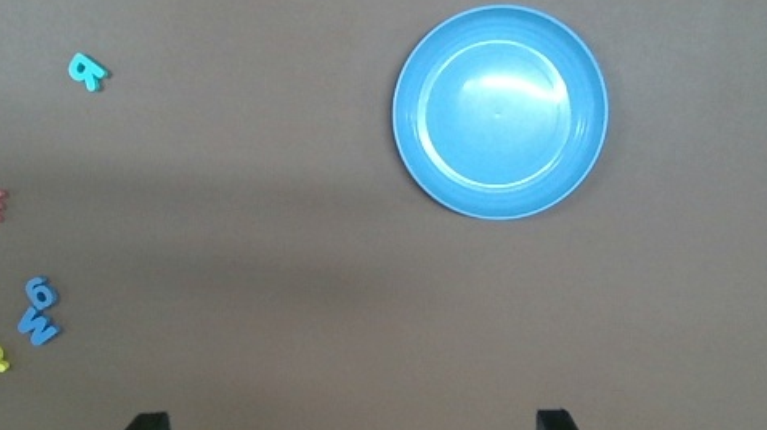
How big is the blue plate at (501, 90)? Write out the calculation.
True span ≈ 19.7 cm
Edge pixels: (500, 5), (500, 219)
Span in the image = 219 - 5 = 214 px
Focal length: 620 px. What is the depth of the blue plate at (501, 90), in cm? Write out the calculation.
Depth = focal length * true span / span in the image = 620 * 19.7 / 214 = 57.1 cm
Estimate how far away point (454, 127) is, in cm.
59.5
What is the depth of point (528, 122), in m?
0.59
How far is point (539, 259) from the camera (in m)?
0.61
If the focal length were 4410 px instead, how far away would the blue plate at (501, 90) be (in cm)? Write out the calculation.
Depth = focal length * true span / span in the image = 4410 * 19.7 / 214 = 406.0 cm
